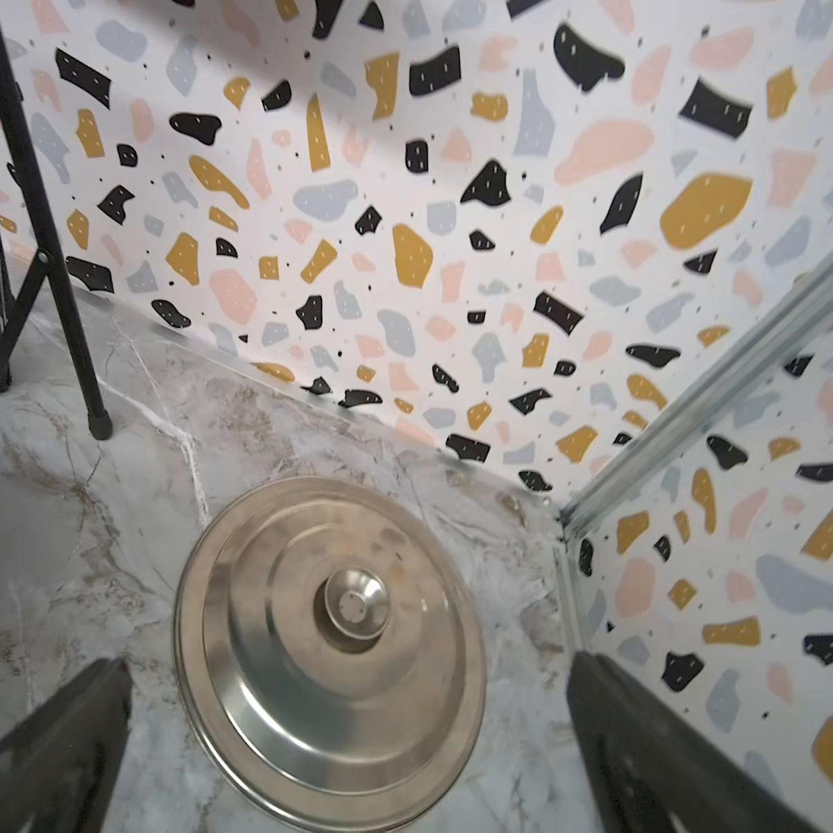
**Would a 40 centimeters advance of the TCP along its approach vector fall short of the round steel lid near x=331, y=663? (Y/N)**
N

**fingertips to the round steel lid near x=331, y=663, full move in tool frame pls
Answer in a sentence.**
The gripper should go 2.0 centimeters left, 22.4 centimeters down and 17.1 centimeters forward.

